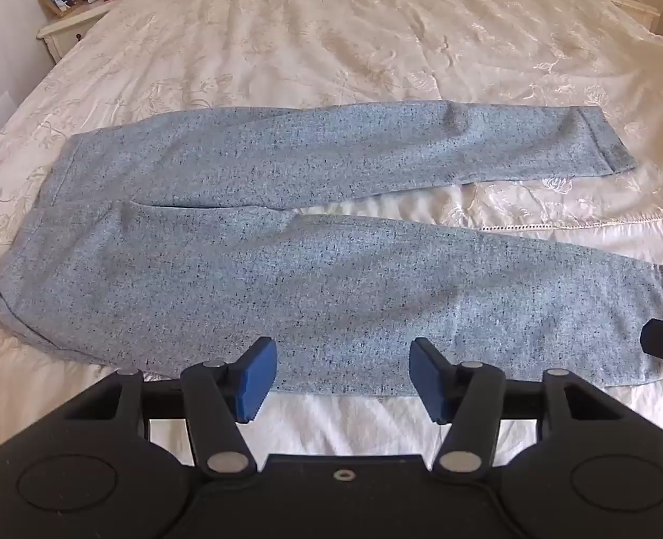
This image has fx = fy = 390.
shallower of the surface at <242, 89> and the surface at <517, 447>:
the surface at <517, 447>
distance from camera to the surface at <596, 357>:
324mm
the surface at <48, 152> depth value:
517mm
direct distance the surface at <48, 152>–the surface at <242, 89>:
355mm
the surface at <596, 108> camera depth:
512mm
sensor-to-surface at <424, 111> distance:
502mm
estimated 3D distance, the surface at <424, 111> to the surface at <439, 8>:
472mm
